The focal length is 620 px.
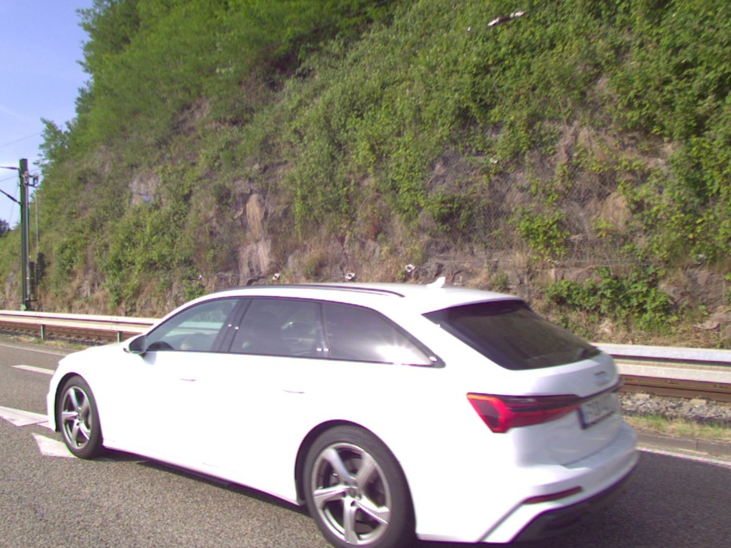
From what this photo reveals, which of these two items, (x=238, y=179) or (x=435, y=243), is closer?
(x=435, y=243)

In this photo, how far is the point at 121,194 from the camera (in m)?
26.5

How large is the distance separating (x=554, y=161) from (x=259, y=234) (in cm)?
911

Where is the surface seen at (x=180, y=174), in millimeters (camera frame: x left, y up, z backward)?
(7239, 3798, -23742)

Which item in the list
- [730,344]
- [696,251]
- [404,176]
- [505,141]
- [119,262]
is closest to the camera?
[730,344]

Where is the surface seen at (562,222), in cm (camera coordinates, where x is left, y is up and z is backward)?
(-432, 112, -1471)

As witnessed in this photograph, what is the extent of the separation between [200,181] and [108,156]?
1136 cm

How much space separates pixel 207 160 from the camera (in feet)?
73.0

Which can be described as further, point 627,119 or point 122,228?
point 122,228

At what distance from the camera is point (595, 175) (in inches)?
570

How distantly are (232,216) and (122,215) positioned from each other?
6925 millimetres

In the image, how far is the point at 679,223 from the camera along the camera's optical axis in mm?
13292

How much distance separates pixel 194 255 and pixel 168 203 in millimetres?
3071

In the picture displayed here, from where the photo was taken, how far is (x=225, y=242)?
20.6 m

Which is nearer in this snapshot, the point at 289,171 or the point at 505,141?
the point at 505,141

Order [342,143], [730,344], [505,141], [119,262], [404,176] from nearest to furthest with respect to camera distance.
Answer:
[730,344], [505,141], [404,176], [342,143], [119,262]

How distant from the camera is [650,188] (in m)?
13.3

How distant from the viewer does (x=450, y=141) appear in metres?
16.3

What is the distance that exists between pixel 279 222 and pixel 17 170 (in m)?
18.0

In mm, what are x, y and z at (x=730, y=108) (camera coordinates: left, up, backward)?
(-6477, 2906, -12308)

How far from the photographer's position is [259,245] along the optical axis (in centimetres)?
1979

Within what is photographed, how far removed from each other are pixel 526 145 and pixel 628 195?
2.43m

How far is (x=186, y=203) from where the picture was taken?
22816 mm
